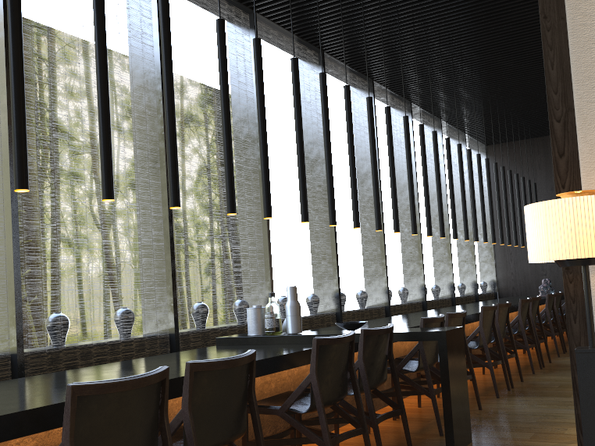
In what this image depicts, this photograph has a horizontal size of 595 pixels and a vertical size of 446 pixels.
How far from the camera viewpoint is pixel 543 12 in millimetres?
2867

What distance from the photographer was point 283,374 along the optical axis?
4629 millimetres

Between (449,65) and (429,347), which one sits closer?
(429,347)

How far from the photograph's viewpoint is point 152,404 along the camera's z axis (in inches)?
95.5

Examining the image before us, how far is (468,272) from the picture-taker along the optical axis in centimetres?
1315

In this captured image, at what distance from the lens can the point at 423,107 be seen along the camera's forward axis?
11.4 meters

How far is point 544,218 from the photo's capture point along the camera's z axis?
2397mm

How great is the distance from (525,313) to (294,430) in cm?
457

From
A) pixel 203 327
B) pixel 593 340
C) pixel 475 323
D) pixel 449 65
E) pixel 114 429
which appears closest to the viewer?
pixel 114 429

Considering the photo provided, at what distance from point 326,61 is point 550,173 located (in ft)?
24.5

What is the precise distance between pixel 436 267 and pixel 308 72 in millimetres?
4537

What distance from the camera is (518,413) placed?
5370mm

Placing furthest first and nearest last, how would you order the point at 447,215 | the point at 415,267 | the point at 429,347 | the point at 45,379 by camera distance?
the point at 447,215, the point at 415,267, the point at 429,347, the point at 45,379

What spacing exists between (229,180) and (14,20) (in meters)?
1.67

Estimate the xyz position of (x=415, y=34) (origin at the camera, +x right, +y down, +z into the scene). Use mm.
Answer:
(1357, -2170, 8081)

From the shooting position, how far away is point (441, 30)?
316 inches

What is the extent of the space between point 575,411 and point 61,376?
2485 mm

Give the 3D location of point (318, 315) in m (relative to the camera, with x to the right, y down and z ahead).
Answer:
(0.24, 1.05, 7.81)

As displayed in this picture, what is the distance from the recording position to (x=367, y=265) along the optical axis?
358 inches

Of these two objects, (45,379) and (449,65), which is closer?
(45,379)

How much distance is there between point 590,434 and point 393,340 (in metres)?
2.02

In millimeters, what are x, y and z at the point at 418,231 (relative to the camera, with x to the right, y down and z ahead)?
(1903, 137, 10841)

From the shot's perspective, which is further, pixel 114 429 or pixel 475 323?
pixel 475 323
